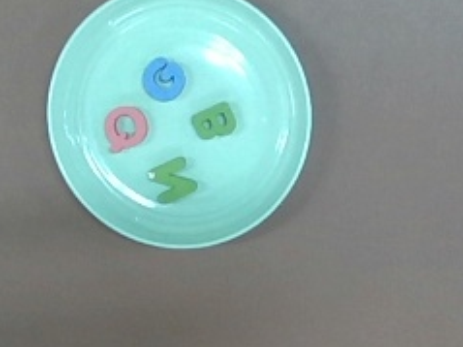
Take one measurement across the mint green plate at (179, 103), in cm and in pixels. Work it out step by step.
True size: about 19.7 cm
Opposite edges: (49, 115), (310, 115)
Size in pixels = 310 - 49 = 261 px
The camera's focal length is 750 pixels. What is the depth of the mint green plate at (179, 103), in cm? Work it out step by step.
Distance = focal length * true size / size in pixels = 750 * 19.7 / 261 = 56.6 cm
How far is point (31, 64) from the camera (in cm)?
57.9
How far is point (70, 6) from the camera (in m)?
0.570
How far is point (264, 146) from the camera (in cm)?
58.5
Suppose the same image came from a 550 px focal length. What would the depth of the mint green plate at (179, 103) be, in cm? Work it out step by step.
Distance = focal length * true size / size in pixels = 550 * 19.7 / 261 = 41.5 cm
